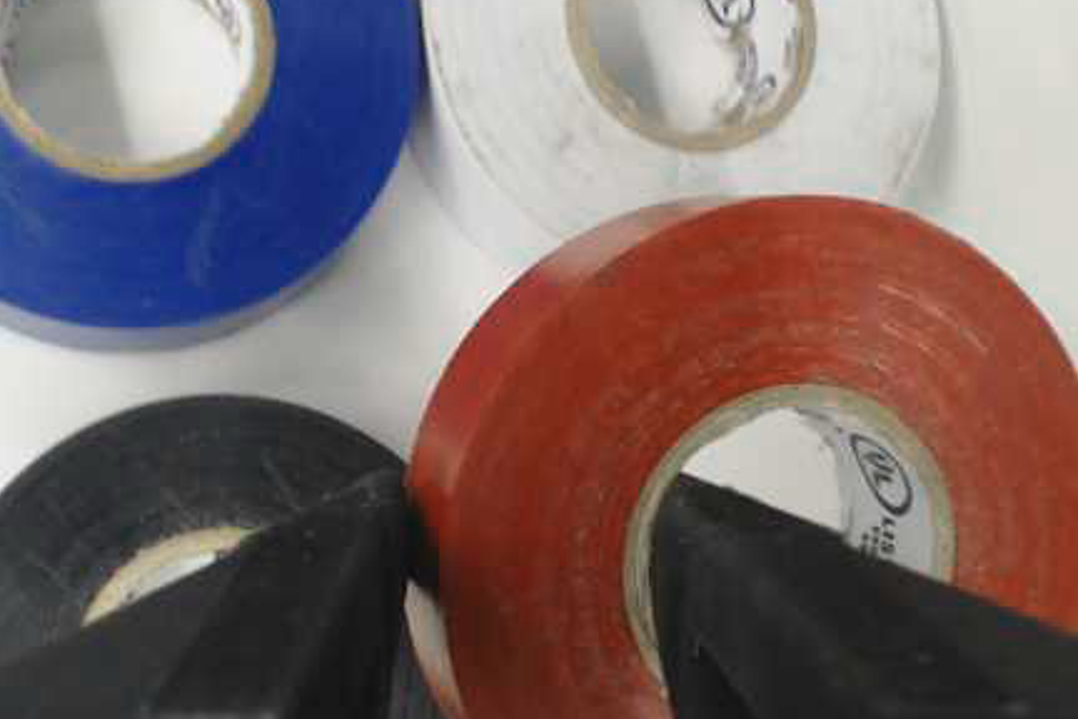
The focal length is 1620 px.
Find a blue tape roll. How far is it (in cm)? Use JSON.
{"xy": [58, 245], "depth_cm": 19.9}
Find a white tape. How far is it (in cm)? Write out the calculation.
Pixel: (657, 23)
Endpoints: (427, 56), (939, 56)
Size in pixels = 939 - 427 = 512 px
Actual size ≈ 7.4 cm
Depth = focal length · actual size / size in pixels = 1620 · 7.4 / 512 = 23.4 cm
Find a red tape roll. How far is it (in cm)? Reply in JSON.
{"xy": [674, 323], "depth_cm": 13.7}
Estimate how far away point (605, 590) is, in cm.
14.1
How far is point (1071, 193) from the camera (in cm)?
23.6
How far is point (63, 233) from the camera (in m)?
0.199
